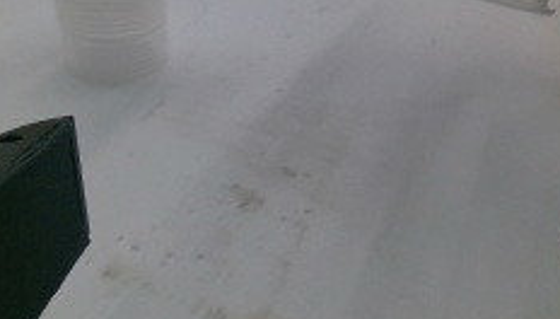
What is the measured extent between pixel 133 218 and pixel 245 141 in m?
0.087

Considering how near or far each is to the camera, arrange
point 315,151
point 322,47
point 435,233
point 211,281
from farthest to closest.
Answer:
point 322,47 > point 315,151 > point 435,233 > point 211,281

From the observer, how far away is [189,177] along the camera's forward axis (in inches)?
11.15

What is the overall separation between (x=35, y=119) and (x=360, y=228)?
20.2 cm

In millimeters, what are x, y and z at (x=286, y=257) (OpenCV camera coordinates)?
(3, 45, 243)

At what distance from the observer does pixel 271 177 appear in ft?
0.949

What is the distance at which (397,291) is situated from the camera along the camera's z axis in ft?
0.763

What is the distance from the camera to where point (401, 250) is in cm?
25.2

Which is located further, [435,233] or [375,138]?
[375,138]

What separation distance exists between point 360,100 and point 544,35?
0.817 ft

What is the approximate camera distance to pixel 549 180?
1.004ft

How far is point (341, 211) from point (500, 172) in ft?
0.351

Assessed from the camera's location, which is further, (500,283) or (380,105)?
(380,105)

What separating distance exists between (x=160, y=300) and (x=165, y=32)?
20.9 centimetres

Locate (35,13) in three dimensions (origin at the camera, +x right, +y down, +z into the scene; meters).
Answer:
(-0.204, -0.122, 0.426)

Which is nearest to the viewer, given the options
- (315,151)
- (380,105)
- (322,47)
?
(315,151)

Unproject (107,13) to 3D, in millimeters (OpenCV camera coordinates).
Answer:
(-106, -90, 315)

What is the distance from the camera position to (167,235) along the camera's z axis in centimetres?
24.8

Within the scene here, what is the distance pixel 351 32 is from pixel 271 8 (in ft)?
0.273

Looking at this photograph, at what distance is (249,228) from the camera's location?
0.840 ft

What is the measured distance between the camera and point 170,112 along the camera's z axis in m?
0.334

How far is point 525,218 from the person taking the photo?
0.909 ft

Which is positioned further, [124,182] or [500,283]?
[124,182]
